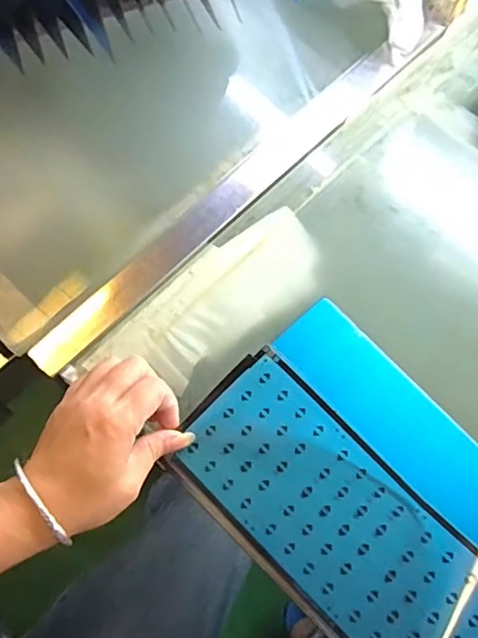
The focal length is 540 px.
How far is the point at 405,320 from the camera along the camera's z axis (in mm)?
424

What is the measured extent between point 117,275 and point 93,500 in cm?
18.8

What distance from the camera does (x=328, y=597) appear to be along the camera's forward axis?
1.167 ft

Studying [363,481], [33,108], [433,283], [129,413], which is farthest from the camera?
[33,108]

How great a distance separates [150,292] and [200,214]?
3.16 inches

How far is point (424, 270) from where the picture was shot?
0.439 metres

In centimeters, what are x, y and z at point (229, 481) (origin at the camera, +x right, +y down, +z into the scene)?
(-0.7, 11.8, 38.3)

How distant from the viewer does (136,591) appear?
1.552 ft

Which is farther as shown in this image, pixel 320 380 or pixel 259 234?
pixel 259 234

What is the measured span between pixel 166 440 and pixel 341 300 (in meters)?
0.178

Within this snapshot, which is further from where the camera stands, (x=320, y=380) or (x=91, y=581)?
(x=91, y=581)

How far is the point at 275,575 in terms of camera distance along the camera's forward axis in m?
0.364

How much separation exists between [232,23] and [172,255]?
24.9 cm

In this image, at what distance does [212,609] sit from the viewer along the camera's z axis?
1.667 ft

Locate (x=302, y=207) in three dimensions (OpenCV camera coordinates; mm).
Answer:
(53, -93, 472)

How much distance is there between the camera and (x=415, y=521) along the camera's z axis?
374 mm

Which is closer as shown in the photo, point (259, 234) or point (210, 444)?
point (210, 444)

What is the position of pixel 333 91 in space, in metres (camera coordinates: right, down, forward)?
(0.085, -0.202, 0.510)

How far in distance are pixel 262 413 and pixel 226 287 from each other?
0.367 ft

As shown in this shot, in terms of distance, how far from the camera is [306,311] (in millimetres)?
436

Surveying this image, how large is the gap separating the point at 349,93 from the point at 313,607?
0.431m

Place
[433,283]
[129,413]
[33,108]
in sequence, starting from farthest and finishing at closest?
[33,108] > [433,283] > [129,413]

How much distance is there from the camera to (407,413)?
40.3 cm
